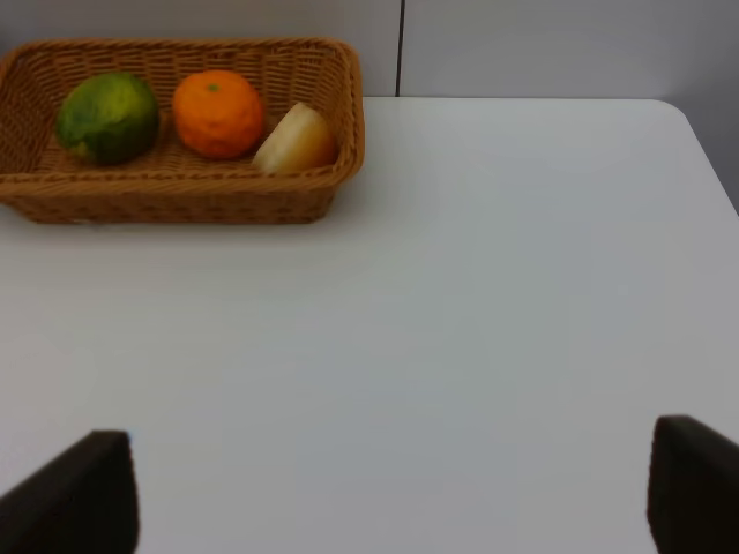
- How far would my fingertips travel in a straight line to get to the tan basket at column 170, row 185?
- About 15.5 inches
